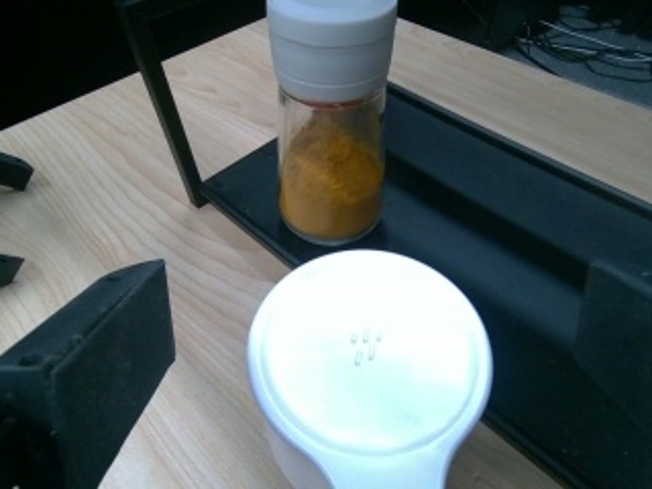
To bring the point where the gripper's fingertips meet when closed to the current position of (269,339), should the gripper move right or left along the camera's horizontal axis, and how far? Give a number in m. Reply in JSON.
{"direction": "left", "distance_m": 0.023}

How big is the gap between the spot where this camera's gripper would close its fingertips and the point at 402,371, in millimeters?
26

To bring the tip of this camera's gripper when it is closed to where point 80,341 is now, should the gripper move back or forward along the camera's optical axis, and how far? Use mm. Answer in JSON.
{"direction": "back", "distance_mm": 51}

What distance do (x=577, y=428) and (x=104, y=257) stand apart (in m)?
0.290

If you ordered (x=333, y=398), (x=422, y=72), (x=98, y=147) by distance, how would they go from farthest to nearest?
(x=422, y=72) > (x=98, y=147) > (x=333, y=398)

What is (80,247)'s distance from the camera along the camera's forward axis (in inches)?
11.84

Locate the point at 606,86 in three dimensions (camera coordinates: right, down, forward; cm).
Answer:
(98.3, -55.4, 153.4)

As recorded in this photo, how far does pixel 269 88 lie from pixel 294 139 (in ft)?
0.739

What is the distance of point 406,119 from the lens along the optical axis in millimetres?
365

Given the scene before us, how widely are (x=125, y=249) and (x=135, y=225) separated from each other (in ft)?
0.074

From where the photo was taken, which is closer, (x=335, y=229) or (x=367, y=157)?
(x=367, y=157)

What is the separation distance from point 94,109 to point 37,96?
429mm

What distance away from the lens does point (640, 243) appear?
276mm

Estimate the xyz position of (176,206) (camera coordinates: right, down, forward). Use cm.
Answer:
(-10.9, -2.7, 32.4)

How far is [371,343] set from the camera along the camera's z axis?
0.351ft

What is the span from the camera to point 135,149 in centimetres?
36.9

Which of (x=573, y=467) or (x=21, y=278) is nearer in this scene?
(x=573, y=467)

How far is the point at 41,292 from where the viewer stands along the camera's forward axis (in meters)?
0.278

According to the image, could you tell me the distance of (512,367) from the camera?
0.733 feet

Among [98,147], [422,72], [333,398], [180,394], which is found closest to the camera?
[333,398]

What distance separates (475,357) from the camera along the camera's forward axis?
104mm

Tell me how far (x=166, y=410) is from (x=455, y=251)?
0.187 m

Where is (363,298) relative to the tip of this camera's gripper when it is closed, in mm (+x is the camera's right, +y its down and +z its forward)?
(0, 8, 3)

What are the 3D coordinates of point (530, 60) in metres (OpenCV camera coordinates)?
(0.769, -0.692, 1.646)

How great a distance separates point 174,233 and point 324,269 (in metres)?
0.214

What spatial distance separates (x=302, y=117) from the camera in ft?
0.693

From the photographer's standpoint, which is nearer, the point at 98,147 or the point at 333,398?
the point at 333,398
